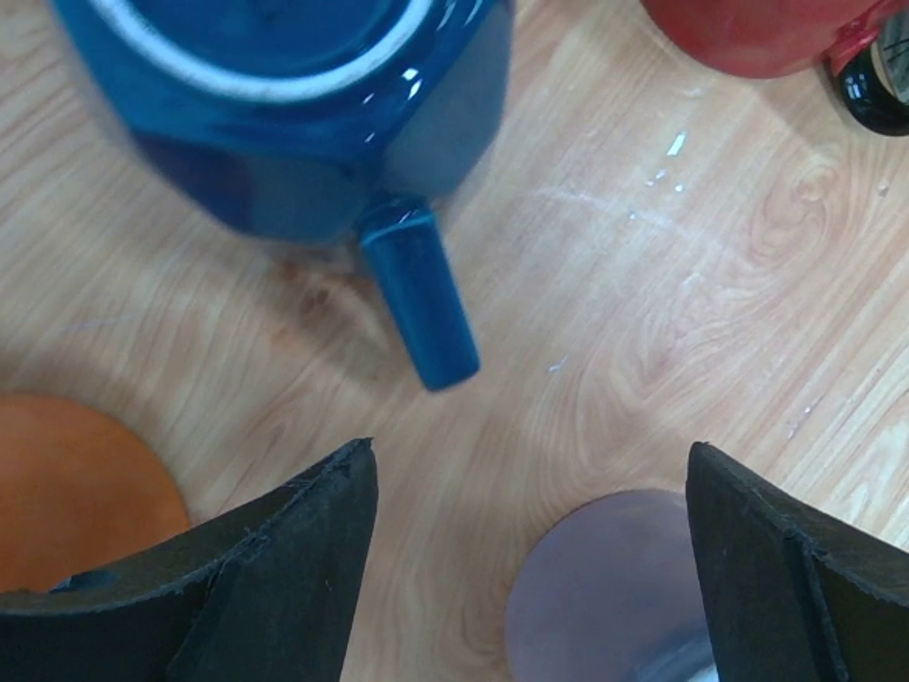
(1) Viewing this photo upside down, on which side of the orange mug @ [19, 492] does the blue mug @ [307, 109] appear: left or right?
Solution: left
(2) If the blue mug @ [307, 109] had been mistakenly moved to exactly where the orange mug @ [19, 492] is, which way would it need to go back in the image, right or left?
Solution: right
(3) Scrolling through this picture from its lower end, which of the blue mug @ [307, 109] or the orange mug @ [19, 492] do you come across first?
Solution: the orange mug
